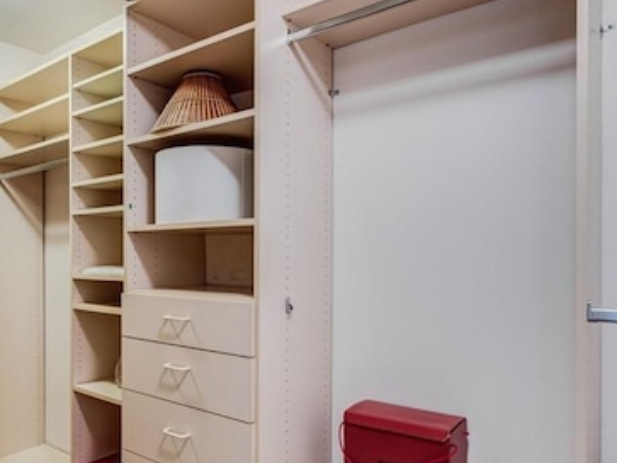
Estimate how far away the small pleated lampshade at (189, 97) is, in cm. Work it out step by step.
Edge pixels: (151, 130), (237, 109)
Physical size ≈ 31.1 cm
Size in the image = sqrt((237 - 151)^2 + (130 - 109)^2) = 89 px
Focal length ≈ 490 px
Distance from the camera = focal length * physical size / size in the image = 490 * 31.1 / 89 = 171.2 cm
